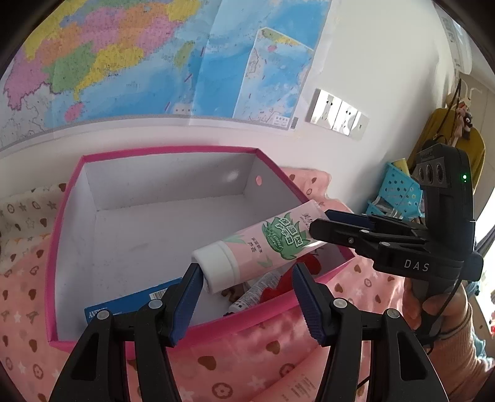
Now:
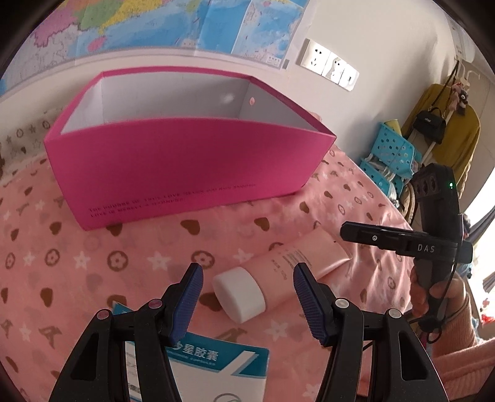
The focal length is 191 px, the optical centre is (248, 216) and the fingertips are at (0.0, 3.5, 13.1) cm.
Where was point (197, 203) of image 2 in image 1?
[211, 334]
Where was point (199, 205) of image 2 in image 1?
[213, 337]
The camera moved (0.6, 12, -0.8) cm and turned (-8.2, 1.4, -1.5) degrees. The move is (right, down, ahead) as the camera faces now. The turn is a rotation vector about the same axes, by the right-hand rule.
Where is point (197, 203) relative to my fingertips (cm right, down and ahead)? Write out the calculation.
Same point in image 1: (211, 334)
Lens distortion: too large to triangulate
Depth by eye ≈ 19.2 cm
Right of the camera = (x − centre x) × depth ÷ focal length = (197 − 248) × 19.2 ÷ 191 = -5.1 cm
Down from the camera = (y − centre y) × depth ÷ focal length = (203 − 216) × 19.2 ÷ 191 = -1.3 cm
From the fingertips = (right, down, depth) − fingertips = (-5.1, -1.3, 19.2) − (0.0, 3.5, 13.1) = (-5.1, -4.8, 6.1) cm
Would closing now pinch that exact spot? no
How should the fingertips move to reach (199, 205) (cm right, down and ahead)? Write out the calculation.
Same point in image 1: (213, 337)
Lens distortion: too large to triangulate
Depth by eye ≈ 19.6 cm
Right of the camera = (x − centre x) × depth ÷ focal length = (199 − 248) × 19.6 ÷ 191 = -5.0 cm
Down from the camera = (y − centre y) × depth ÷ focal length = (205 − 216) × 19.6 ÷ 191 = -1.1 cm
From the fingertips = (right, down, depth) − fingertips = (-5.0, -1.1, 19.6) − (0.0, 3.5, 13.1) = (-5.0, -4.6, 6.5) cm
Would closing now pinch that exact spot? no
